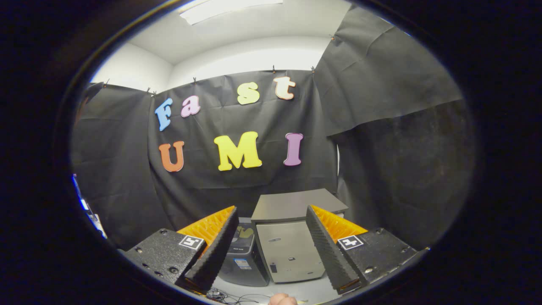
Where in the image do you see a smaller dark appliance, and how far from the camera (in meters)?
(242, 260), 0.445 meters

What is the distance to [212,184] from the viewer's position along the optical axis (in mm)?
970

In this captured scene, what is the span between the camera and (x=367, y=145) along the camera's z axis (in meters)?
0.660

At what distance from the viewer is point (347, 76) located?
604mm

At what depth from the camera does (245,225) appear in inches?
28.64

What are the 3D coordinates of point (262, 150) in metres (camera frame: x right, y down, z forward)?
(-0.084, -0.064, 0.984)

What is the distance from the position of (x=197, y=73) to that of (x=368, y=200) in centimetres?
182.0

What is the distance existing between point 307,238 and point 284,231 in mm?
91

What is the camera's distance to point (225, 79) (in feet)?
3.098

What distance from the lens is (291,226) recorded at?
1.325ft

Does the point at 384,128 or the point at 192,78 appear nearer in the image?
the point at 384,128

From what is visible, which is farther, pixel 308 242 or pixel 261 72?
pixel 261 72

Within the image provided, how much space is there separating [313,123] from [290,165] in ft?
1.362

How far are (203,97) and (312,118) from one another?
912 millimetres

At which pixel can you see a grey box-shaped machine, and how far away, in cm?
[292,250], 40.5 cm

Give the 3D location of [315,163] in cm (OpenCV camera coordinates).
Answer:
(30.5, 4.9, 101.0)

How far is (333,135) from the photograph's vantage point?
1000mm

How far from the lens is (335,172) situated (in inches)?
39.25
